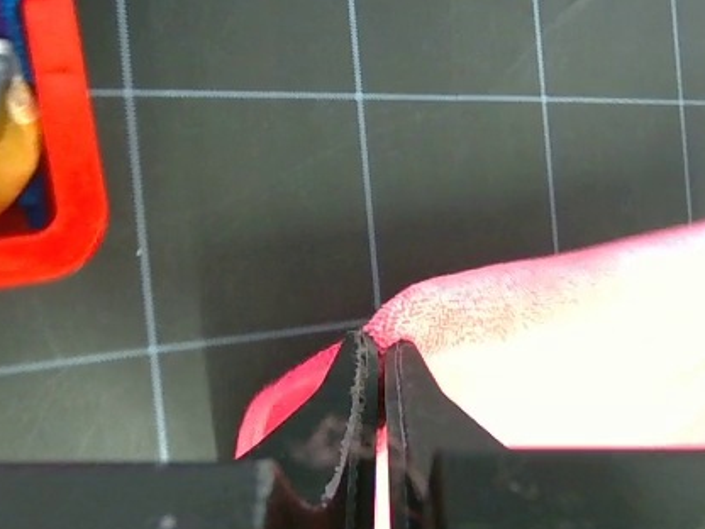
what depth is the spot at x=394, y=60 at
Answer in cm. 32.8
Depth-wise, the spot at x=607, y=328 or the spot at x=9, y=361: which comes first? spot at x=607, y=328
So how far away from us is the spot at x=39, y=41 in this picture in cm? 20.2
camera to the spot at x=207, y=141 longer than camera to the spot at x=570, y=34? (Y/N) N
Let me check the distance from the spot at x=39, y=41 to the spot at x=9, y=361. Answer in cm. 12.9
